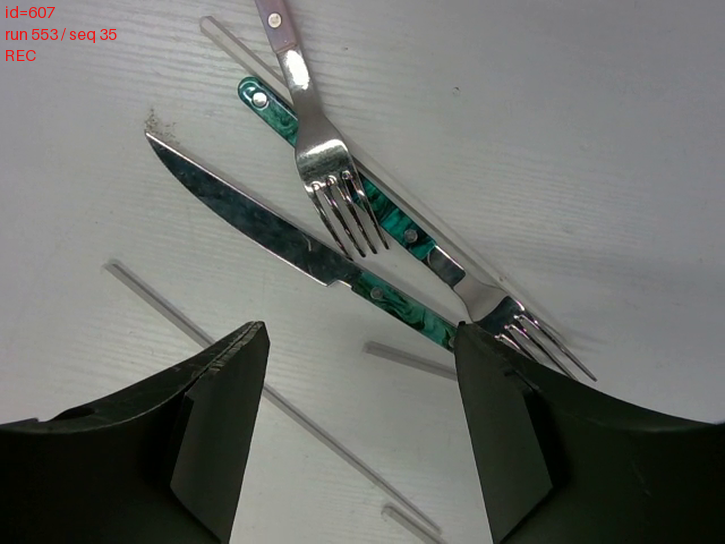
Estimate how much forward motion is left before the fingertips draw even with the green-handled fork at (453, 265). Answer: 0.062 m.
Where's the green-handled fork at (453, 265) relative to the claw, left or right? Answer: Right.
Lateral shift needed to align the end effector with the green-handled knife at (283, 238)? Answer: Left by 0.037 m.
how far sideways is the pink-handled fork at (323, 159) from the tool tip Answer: Left by 0.016 m.
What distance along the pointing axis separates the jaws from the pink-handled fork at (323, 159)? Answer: 0.087 m.
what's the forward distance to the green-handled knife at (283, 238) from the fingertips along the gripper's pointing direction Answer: 0.072 m.
